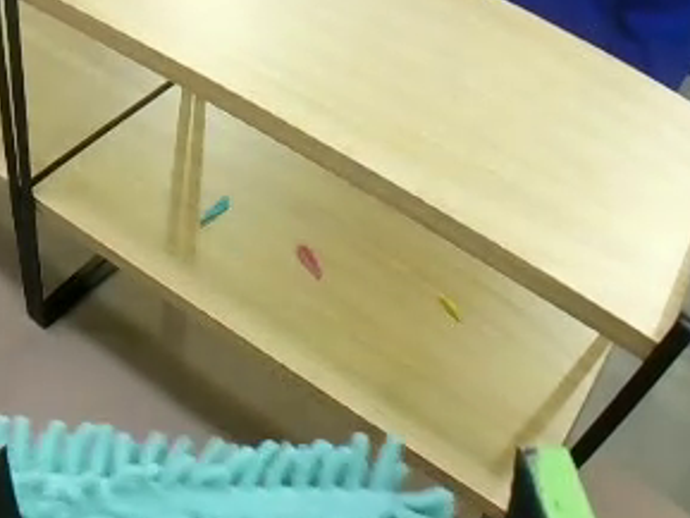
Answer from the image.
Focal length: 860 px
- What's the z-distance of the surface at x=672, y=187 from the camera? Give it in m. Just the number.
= 0.444
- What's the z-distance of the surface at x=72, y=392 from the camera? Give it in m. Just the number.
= 0.666
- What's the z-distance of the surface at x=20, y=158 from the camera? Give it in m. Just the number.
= 0.552
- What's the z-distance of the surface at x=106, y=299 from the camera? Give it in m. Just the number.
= 0.732
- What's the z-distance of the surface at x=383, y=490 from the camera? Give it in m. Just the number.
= 0.386
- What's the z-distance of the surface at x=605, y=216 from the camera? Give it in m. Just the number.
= 0.414
